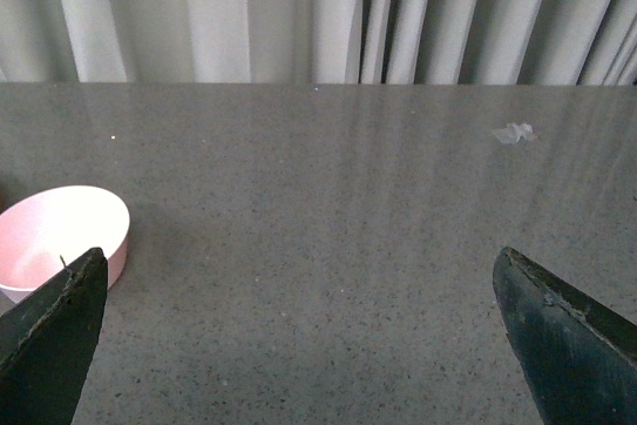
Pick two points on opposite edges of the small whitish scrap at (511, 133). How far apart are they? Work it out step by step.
True span ~ 5.0 cm
Edge pixels: (494, 133), (534, 133)
Span in pixels = 534 - 494 = 40 px
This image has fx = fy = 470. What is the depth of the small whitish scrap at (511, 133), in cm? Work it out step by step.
Depth = focal length * true span / span in pixels = 470 * 5.0 / 40 = 58.8 cm
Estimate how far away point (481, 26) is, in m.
0.66
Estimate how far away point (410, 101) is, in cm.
67.3
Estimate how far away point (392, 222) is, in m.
0.45
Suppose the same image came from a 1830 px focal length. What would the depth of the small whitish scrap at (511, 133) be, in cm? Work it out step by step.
Depth = focal length * true span / span in pixels = 1830 * 5.0 / 40 = 228.8 cm
